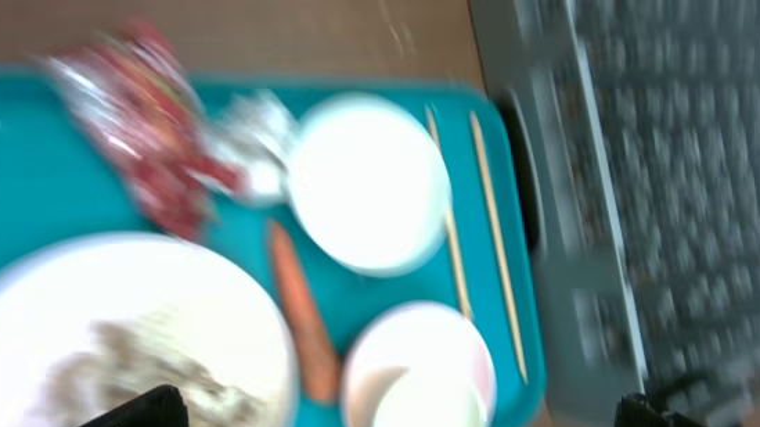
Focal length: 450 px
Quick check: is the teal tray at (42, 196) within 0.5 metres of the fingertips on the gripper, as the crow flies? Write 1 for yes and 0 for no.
1
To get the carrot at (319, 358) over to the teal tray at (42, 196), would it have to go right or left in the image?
left
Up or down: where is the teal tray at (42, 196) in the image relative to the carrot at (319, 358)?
up
